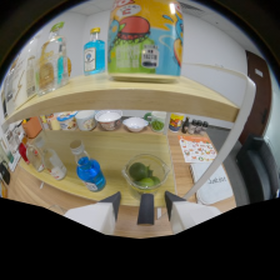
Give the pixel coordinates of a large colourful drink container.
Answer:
(145, 39)

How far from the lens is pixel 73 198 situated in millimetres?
282

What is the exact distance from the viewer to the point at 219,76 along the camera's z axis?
1.346 m

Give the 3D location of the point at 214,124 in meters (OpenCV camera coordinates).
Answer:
(1.666, -0.369, 2.019)

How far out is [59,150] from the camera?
238 mm

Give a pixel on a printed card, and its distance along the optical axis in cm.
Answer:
(196, 149), 48.9 cm

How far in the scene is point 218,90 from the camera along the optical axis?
5.030ft

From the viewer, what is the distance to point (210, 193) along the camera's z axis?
0.952 ft

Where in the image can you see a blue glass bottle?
[94, 53]

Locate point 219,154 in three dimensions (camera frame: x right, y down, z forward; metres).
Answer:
(0.059, 0.010, 0.065)

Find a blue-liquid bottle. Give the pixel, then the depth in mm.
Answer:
[92, 170], 140 mm

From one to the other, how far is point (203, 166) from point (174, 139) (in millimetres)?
214

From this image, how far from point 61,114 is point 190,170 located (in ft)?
2.453

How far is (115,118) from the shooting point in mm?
579

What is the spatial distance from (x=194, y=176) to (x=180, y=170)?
0.207 feet

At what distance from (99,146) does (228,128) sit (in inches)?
113.69

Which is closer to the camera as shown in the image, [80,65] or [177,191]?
[177,191]

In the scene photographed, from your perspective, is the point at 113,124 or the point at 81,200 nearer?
the point at 81,200

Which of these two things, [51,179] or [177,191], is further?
[177,191]

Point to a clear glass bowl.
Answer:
[146,171]

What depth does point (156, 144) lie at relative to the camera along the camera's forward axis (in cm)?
27.2

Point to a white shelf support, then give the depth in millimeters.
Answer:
(230,146), 56 millimeters

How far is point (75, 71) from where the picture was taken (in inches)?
51.35
